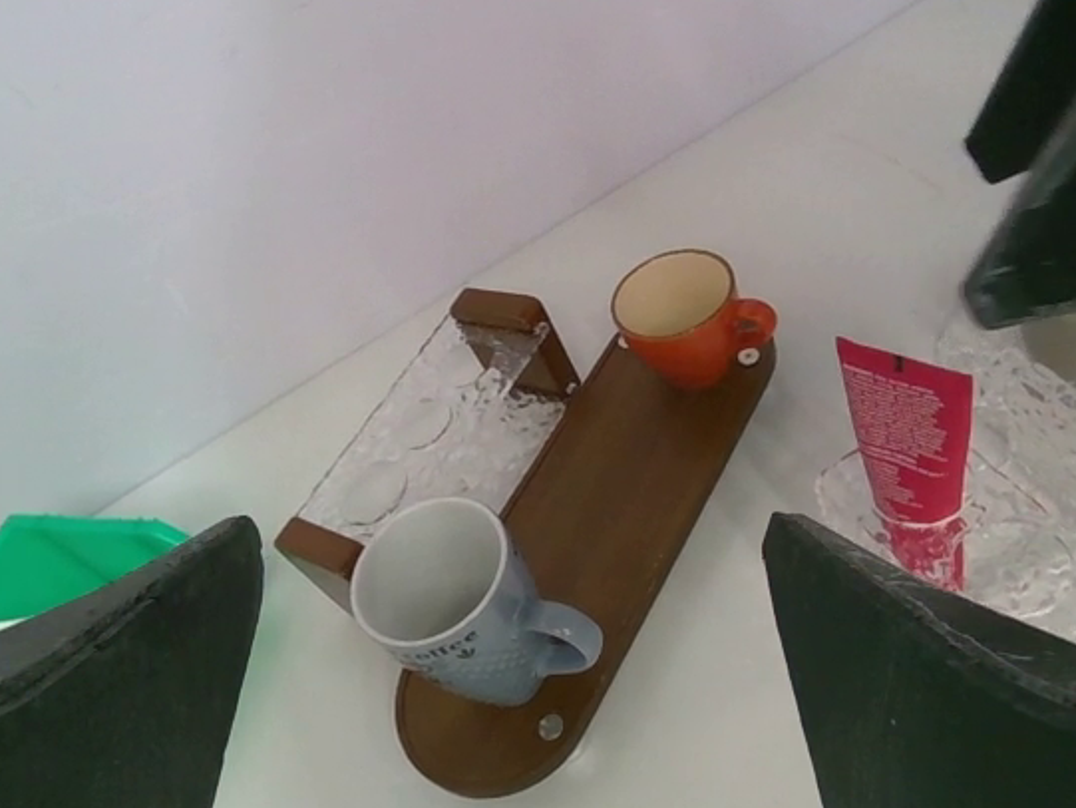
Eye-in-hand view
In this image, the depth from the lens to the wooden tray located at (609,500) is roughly 447 millimetres.
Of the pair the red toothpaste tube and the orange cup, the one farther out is the orange cup.
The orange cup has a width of 70 millimetres.
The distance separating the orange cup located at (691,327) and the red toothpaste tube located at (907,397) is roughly 173 millimetres.
